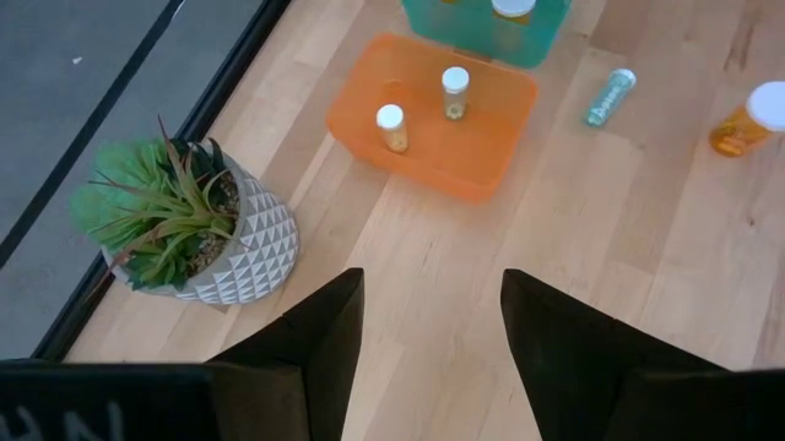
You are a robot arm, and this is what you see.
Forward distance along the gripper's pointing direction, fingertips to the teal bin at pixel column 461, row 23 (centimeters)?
39.5 centimeters

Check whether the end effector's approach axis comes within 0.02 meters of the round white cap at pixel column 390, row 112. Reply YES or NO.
NO

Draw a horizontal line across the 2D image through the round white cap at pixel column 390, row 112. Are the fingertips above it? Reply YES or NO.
NO

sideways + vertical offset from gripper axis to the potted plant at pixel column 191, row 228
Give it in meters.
0.163 meters to the left and 0.048 meters down

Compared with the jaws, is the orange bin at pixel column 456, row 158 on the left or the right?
Right

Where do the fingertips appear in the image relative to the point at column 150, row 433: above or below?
Above

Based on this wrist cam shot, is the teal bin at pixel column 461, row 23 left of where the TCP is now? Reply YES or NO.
NO

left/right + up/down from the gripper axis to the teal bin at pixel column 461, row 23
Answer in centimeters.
6.2 centimeters to the right and 11.5 centimeters up

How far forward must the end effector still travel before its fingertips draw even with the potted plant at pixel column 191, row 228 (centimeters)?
17.9 centimeters

